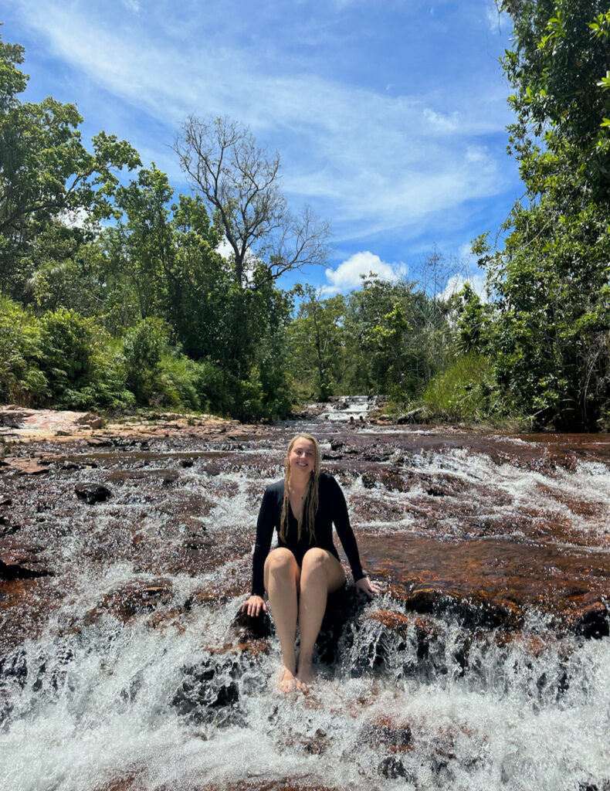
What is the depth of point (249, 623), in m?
2.756
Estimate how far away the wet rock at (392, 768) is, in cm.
195.1
